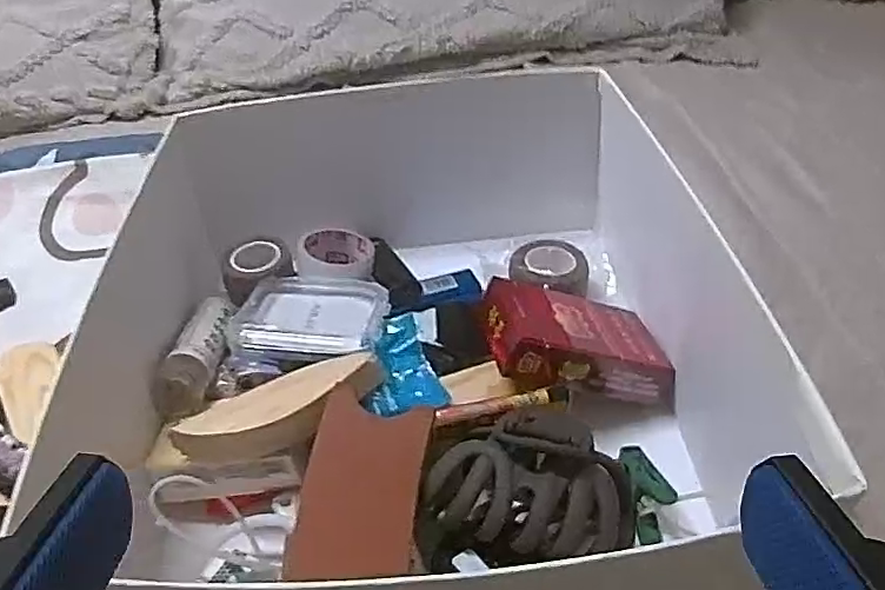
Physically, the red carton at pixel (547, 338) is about 0.093 m in length.
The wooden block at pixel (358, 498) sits 0.265 m from the camera.
